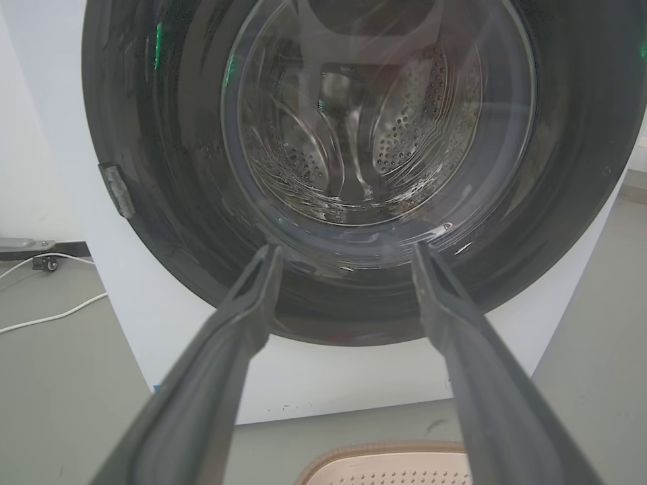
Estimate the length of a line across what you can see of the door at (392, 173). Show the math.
Physical size ~ 48.9 cm
Edge pixels: (102, 173), (622, 173)
Size in pixels = 622 - 102 = 520 px
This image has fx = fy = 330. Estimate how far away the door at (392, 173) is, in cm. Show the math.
Depth = focal length * physical size / size in pixels = 330 * 48.9 / 520 = 31.0 cm
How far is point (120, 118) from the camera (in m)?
0.259
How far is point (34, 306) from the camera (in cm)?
79.4
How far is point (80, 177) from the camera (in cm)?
29.9
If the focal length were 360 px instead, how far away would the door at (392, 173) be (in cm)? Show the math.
Depth = focal length * physical size / size in pixels = 360 * 48.9 / 520 = 33.9 cm
